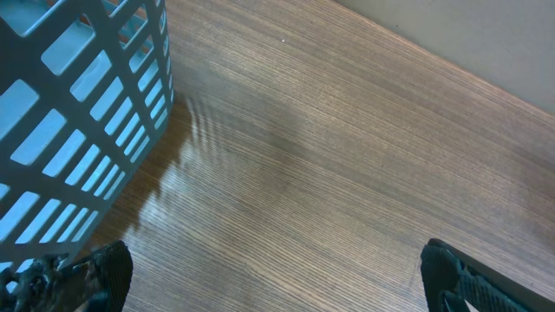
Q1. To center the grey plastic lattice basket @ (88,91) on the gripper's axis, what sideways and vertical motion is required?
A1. left 9.8 cm and up 3.9 cm

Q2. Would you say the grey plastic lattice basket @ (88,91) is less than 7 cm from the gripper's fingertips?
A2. no

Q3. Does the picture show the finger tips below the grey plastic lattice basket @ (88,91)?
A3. yes

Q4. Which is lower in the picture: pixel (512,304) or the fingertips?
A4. pixel (512,304)

